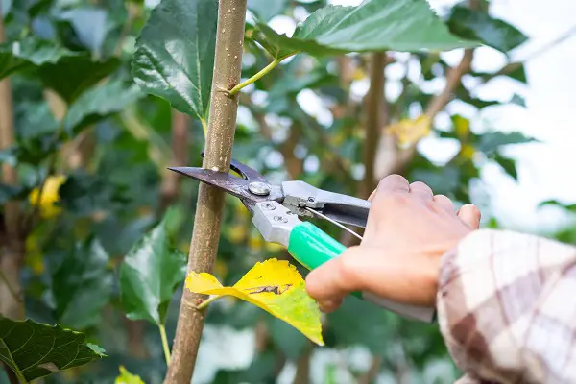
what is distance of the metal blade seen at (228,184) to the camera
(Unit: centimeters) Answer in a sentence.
The metal blade seen at (228,184) appears at a camera distance of 58.4 centimeters.

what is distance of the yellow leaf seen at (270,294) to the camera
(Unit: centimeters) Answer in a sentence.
The yellow leaf seen at (270,294) appears at a camera distance of 55.4 centimeters.

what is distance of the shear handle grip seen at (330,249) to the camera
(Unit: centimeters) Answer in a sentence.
The shear handle grip seen at (330,249) appears at a camera distance of 55.0 centimeters.

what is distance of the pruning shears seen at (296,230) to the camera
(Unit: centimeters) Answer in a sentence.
The pruning shears seen at (296,230) appears at a camera distance of 56.1 centimeters.

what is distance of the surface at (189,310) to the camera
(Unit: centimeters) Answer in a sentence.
The surface at (189,310) appears at a camera distance of 61.0 centimeters.

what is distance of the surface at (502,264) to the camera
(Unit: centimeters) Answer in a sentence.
The surface at (502,264) appears at a camera distance of 47.2 centimeters.

